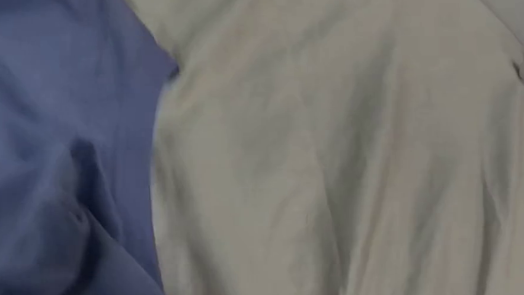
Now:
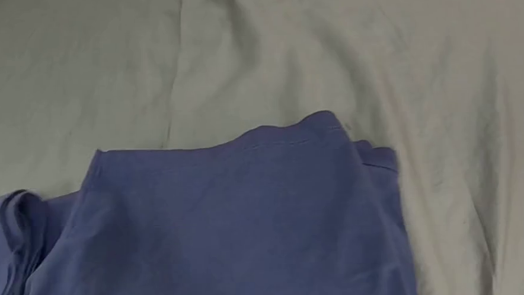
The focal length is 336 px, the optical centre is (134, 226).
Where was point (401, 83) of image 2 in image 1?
[258, 40]
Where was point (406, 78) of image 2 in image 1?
[268, 35]
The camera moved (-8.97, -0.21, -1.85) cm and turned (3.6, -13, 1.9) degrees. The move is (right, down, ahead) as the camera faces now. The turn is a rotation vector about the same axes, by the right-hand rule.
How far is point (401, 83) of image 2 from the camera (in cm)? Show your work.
Match in image 1: (258, 40)
Lens distortion: too large to triangulate
Depth ≈ 19.3 cm
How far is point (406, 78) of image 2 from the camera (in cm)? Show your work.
Match in image 1: (268, 35)
Lens distortion: too large to triangulate
Depth ≈ 19.3 cm
